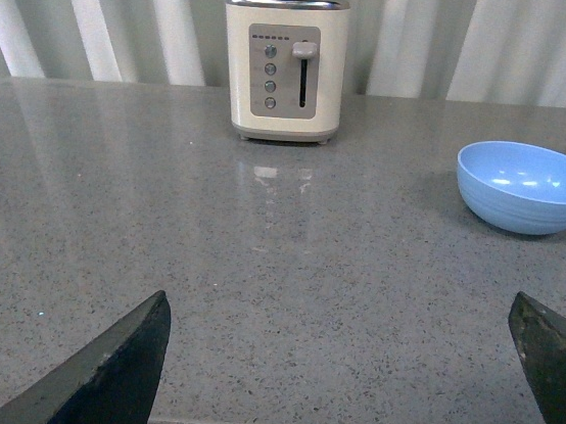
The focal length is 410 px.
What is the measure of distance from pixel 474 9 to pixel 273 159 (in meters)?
0.470

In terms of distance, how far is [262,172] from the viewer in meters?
0.495

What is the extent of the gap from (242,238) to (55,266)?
0.155m

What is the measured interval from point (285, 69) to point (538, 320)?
0.455 meters

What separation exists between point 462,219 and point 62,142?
1.709ft

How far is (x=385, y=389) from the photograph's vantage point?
0.790ft

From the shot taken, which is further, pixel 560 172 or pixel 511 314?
pixel 560 172

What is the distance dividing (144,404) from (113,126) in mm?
611

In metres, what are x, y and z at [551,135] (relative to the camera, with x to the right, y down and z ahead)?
(0.430, -0.123, 0.635)

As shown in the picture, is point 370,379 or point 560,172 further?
point 560,172

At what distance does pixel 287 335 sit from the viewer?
276mm

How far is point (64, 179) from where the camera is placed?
18.65 inches

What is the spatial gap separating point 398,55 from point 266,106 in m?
0.356

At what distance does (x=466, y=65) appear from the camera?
74.0cm

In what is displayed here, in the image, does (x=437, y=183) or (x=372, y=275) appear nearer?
(x=372, y=275)

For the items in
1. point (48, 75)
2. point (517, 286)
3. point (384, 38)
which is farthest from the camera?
point (48, 75)

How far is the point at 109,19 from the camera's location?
0.763 metres

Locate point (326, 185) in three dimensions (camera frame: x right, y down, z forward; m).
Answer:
(0.050, -0.030, 0.466)

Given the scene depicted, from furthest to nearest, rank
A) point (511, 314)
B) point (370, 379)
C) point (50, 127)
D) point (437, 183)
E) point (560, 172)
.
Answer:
point (50, 127) > point (437, 183) > point (560, 172) > point (370, 379) > point (511, 314)

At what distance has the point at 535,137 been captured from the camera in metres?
0.625

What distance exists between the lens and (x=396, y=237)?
1.241 feet

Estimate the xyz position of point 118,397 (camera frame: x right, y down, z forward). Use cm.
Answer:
(-3.1, 3.5, 7.6)

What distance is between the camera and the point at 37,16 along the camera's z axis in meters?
0.801
